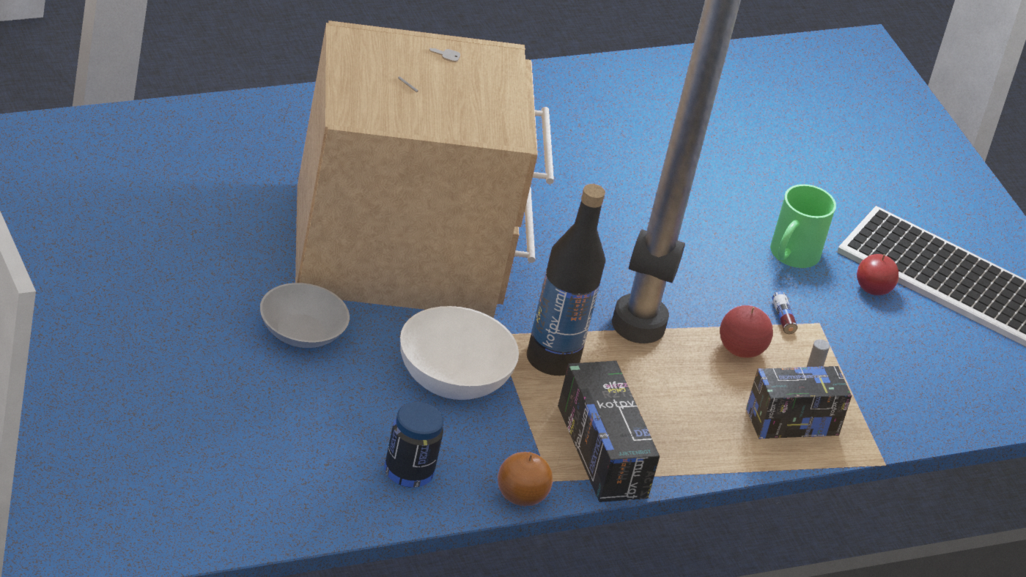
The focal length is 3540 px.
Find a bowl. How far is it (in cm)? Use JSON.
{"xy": [304, 314], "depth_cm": 490.6}
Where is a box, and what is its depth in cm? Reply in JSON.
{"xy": [608, 431], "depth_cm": 471.6}
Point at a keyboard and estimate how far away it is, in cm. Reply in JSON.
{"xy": [943, 272], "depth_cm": 521.6}
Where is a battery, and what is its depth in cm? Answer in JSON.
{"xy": [784, 313], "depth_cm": 507.2}
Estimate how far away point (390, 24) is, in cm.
691.0
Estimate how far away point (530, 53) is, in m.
6.920
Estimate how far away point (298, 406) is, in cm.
476.5
